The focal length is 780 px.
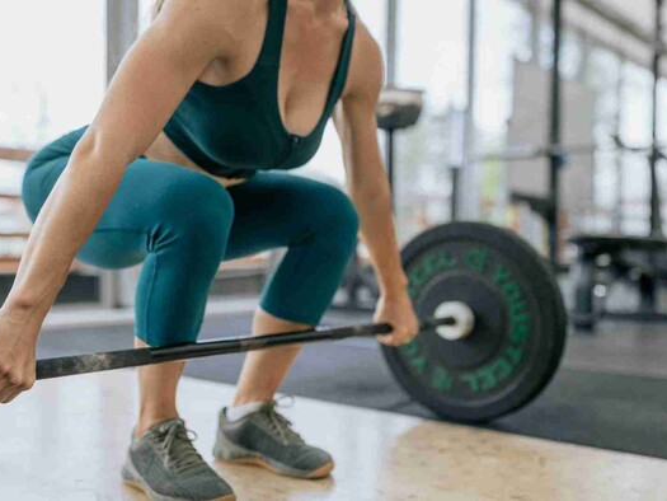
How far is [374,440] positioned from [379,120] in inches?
54.4

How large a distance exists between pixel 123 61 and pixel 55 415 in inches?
42.6

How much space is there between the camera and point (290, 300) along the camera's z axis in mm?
1373

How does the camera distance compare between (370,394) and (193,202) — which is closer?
(193,202)

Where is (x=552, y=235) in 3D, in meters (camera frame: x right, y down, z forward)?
(1.16, -0.08, 4.21)

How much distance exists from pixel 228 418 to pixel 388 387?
0.91 m

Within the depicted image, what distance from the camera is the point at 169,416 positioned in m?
1.21

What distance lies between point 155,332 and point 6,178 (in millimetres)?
1645

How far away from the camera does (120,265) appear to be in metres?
1.22

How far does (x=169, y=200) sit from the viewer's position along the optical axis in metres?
1.06

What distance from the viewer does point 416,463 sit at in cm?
141

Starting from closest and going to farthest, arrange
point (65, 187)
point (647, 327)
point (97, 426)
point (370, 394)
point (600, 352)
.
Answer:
point (65, 187) < point (97, 426) < point (370, 394) < point (600, 352) < point (647, 327)

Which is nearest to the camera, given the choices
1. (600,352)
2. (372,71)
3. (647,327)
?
(372,71)

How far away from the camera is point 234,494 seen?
1164mm

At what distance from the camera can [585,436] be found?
168 centimetres

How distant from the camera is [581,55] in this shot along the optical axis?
296 inches

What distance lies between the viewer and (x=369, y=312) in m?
4.32

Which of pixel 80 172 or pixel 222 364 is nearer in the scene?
pixel 80 172

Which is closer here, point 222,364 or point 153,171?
point 153,171

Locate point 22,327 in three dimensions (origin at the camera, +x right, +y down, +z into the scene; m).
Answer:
(-0.33, 0.08, 0.81)

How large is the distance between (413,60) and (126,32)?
4.73 m

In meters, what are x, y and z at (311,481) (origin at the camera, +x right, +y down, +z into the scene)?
(-0.04, 0.38, 1.29)

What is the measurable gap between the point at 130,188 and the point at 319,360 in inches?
68.2
